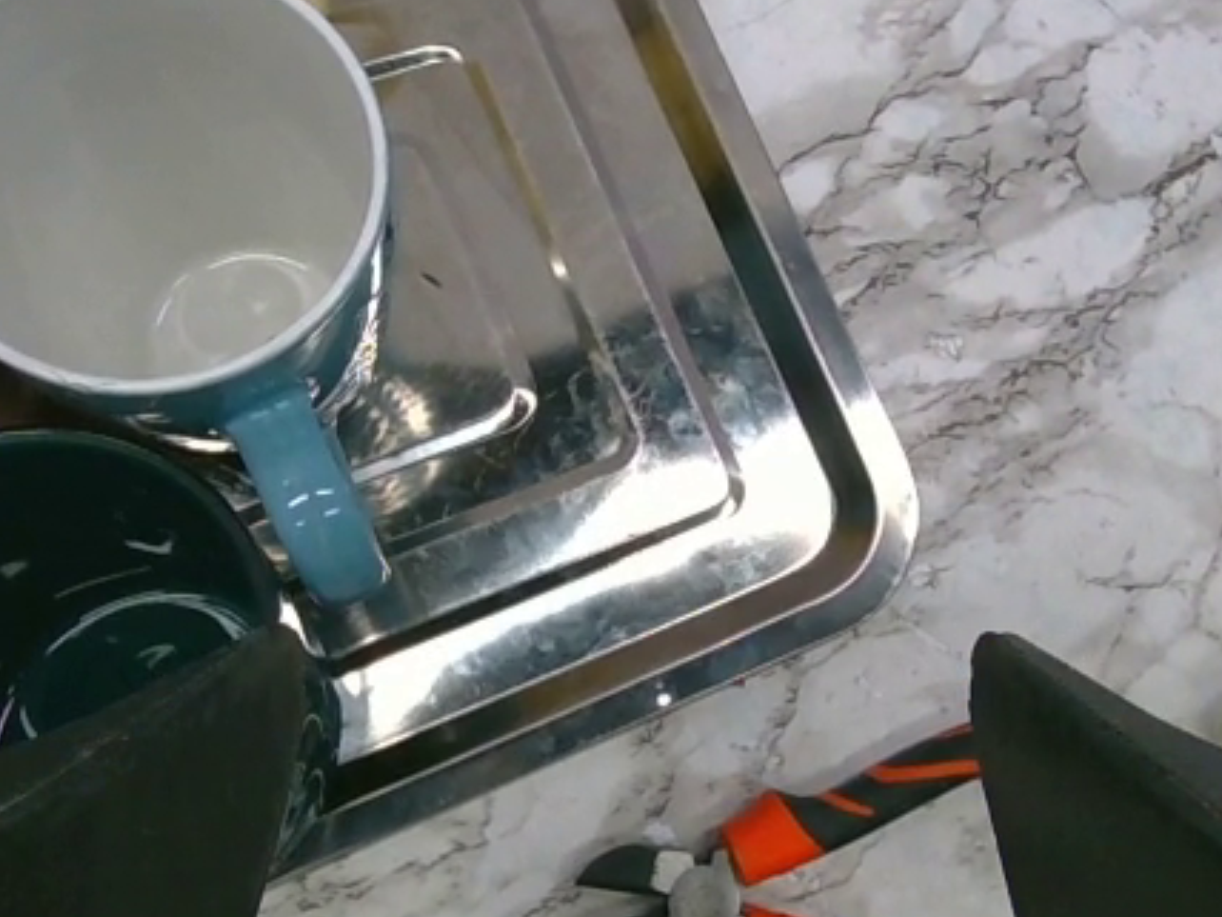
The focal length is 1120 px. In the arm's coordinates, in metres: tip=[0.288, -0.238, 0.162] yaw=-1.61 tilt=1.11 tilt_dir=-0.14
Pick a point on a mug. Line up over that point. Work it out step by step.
Mug: pixel (141, 161)
Where the gripper would land: (553, 712)
Error right in the picture ≈ -0.094 m
Error up in the picture ≈ 0.112 m
Picture right, in the arm's axes = (cos(yaw), sin(yaw)) = (cos(-1.61), sin(-1.61)) = (-0.039, -0.999)
Picture up, in the arm's axes = (-sin(yaw), cos(yaw)) = (0.999, -0.039)
Move = error right × picture right + error up × picture up = -0.094 × (-0.039, -0.999) + 0.112 × (0.999, -0.039) = (0.116, 0.090) m
Target = tip + move = (0.288, -0.238) + (0.116, 0.090) = (0.404, -0.148) m
Length of the move = √(0.116² + 0.090²) = 0.147 m
Already lined up (within 0.02 m)? 0.147 ≥ 0.02, so no
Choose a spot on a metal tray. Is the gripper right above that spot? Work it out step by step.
Metal tray: pixel (629, 461)
Where the gripper would land: (553, 712)
Error right in the picture ≈ 0.019 m
Error up in the picture ≈ 0.067 m
Picture right, in the arm's axes = (cos(yaw), sin(yaw)) = (cos(-1.61), sin(-1.61)) = (-0.039, -0.999)
Picture up, in the arm's axes = (-sin(yaw), cos(yaw)) = (0.999, -0.039)
Move = error right × picture right + error up × picture up = 0.019 × (-0.039, -0.999) + 0.067 × (0.999, -0.039) = (0.066, -0.022) m
Target = tip + move = (0.288, -0.238) + (0.066, -0.022) = (0.354, -0.260) m
Length of the move = √(0.066² + (-0.022)²) = 0.070 m
Lined up (within 0.02 m)? 0.070 ≥ 0.02, so no
